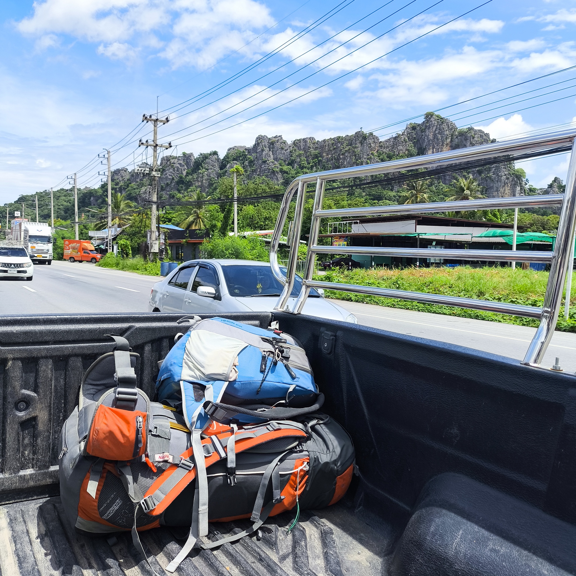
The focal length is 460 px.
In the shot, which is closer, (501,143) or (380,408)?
(501,143)

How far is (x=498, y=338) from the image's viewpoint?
10227 mm

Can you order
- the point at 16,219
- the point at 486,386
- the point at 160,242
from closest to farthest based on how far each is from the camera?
the point at 486,386 → the point at 160,242 → the point at 16,219

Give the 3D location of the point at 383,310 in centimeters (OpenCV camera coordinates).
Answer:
(313, 75, 1529)

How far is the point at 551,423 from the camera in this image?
4.70 ft

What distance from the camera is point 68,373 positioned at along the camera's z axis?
88.7 inches

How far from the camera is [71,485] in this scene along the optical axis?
183 centimetres

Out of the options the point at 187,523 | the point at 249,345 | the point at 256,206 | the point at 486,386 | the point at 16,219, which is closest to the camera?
the point at 486,386

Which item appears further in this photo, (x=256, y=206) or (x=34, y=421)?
(x=256, y=206)

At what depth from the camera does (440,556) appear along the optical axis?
127 cm

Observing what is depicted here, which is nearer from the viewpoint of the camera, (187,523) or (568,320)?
(187,523)

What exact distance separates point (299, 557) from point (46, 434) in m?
1.29

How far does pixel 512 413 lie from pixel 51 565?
1.75 meters

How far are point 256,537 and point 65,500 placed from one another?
795 mm

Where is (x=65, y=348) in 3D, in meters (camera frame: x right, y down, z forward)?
(-1.07, 0.29, 2.24)

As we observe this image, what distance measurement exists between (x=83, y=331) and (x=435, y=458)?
1.72 m

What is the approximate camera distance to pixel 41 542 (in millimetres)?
1848

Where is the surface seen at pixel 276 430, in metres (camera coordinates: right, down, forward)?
(-0.05, 0.65, 2.11)

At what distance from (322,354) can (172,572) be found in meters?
1.23

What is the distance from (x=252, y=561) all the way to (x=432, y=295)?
1.29m

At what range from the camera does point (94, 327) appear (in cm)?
233

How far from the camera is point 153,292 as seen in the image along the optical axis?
26.9 ft

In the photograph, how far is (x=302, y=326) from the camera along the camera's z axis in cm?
274
